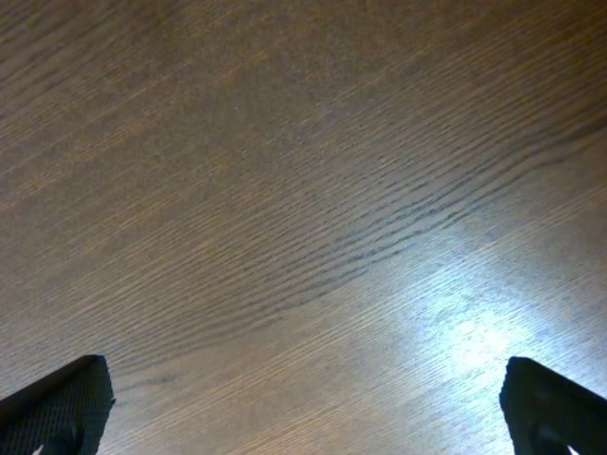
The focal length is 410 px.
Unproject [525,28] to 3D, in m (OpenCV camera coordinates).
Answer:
(0.116, -0.104, 0.212)

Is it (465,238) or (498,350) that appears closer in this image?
(465,238)

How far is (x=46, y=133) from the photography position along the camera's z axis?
205mm

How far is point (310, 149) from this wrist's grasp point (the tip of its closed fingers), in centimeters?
14.7

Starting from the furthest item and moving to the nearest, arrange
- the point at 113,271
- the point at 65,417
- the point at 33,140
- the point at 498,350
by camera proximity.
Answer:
the point at 498,350 → the point at 113,271 → the point at 33,140 → the point at 65,417

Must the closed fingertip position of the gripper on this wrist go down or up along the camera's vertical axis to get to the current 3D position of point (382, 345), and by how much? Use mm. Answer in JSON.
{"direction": "down", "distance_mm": 41}

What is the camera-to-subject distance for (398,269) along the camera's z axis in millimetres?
247

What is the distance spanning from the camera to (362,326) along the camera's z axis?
0.26 meters

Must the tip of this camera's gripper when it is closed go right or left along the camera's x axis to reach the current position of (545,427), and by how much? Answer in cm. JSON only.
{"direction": "right", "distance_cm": 4.7}

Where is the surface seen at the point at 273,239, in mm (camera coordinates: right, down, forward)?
(-17, 7, 234)

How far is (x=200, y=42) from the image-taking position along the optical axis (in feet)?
0.66

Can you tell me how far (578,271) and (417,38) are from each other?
178 millimetres

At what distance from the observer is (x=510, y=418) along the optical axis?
0.09 m

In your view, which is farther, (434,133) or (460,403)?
(460,403)

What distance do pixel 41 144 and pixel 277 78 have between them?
0.410 feet

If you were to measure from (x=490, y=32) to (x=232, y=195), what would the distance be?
0.16m

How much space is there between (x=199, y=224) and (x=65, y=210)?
0.07 meters

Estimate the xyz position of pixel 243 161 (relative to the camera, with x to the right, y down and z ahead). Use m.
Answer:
(-0.032, -0.035, 0.219)

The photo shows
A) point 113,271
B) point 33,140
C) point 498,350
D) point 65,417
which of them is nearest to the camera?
point 65,417

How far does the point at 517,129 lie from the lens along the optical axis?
22.8cm

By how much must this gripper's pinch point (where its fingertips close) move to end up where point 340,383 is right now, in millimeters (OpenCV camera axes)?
(25, 67, 173)

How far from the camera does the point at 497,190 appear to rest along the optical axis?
0.779 ft

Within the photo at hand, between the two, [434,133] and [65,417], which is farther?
[434,133]

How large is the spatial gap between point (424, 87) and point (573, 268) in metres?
0.15

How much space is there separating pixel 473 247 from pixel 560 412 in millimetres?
183

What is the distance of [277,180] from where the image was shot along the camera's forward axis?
0.22 meters

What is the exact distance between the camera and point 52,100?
0.20 meters
